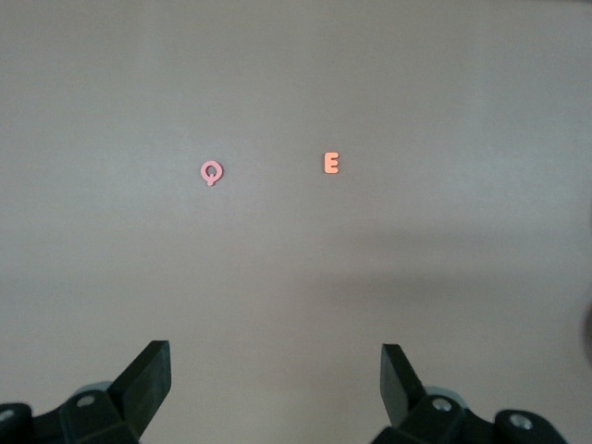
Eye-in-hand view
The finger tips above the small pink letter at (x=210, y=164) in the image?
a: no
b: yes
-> a
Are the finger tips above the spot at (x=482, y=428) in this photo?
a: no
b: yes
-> b
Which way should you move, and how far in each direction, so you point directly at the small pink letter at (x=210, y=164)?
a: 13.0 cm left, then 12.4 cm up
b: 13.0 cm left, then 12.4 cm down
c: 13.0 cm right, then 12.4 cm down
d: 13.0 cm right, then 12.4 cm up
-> a
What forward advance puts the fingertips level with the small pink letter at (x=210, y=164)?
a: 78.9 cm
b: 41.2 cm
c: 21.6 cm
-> b
